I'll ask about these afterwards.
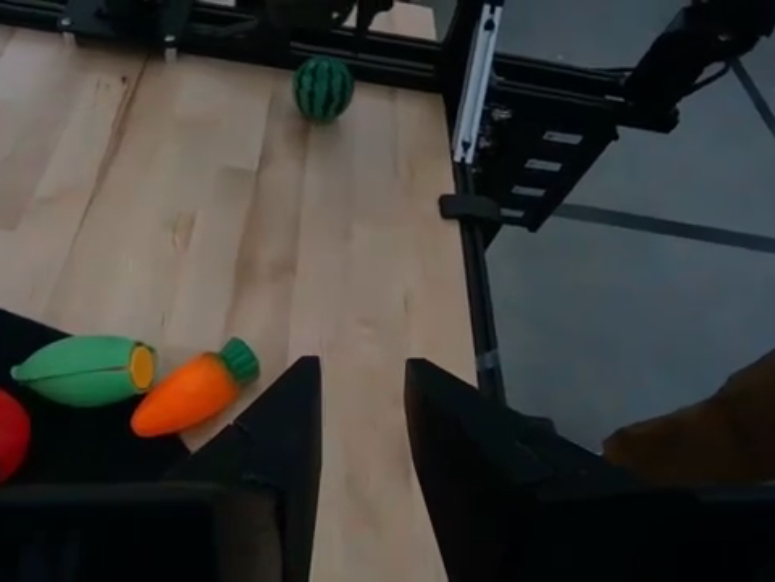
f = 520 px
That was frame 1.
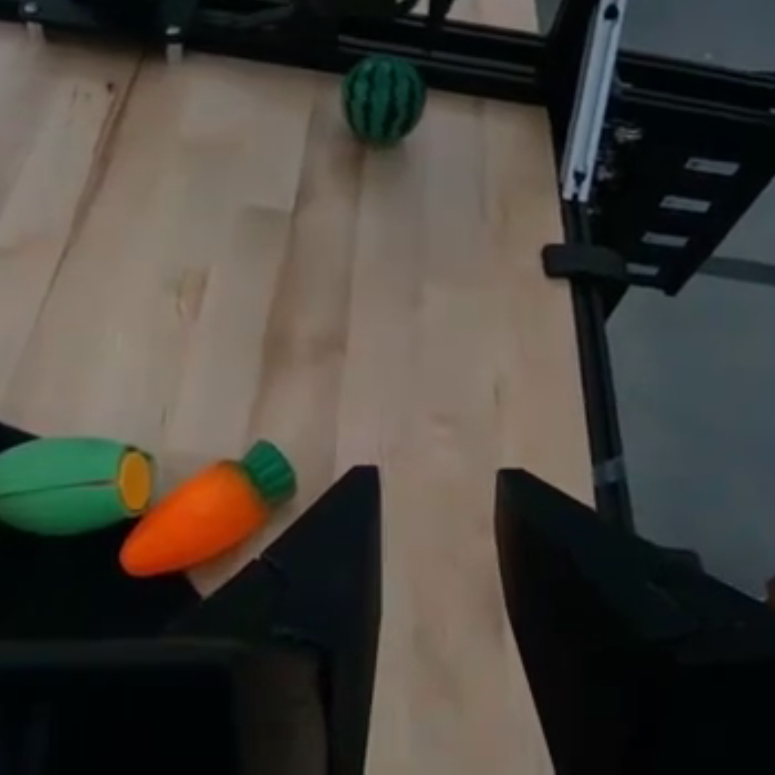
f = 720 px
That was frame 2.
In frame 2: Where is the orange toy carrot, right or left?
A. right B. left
B.
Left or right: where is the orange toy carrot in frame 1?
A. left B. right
A.
